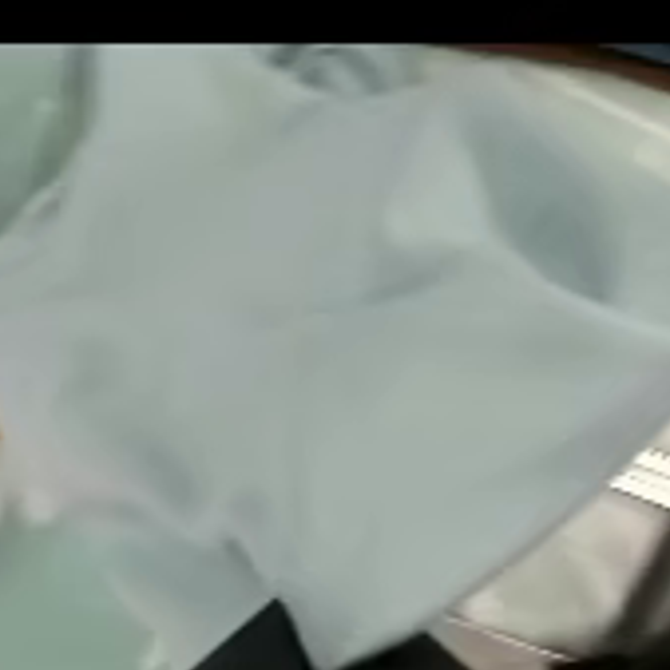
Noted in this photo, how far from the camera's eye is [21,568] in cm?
43.8

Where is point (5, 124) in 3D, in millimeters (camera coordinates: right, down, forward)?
(-149, -95, 422)

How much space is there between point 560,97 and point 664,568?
0.755 feet

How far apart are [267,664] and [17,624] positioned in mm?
343

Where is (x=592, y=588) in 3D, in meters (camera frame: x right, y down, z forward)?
(0.128, 0.125, 0.442)

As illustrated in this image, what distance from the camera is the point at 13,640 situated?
0.44 meters

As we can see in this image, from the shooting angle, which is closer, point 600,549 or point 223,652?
point 223,652

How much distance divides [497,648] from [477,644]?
0.01 meters

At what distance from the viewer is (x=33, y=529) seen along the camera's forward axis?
1.434 feet

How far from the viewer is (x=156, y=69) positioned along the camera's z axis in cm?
43.2

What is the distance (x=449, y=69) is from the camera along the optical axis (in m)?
0.43

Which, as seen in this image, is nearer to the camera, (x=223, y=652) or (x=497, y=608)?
(x=223, y=652)

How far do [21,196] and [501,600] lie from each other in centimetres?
30.0

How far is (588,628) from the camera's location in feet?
1.45

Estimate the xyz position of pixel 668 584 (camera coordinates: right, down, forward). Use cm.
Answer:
(16.4, 12.3, 44.1)

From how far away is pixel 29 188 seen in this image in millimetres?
426

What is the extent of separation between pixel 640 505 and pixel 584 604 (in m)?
0.06

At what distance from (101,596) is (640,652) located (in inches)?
10.63

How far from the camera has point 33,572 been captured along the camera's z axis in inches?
17.24

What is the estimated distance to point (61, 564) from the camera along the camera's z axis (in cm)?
43.8
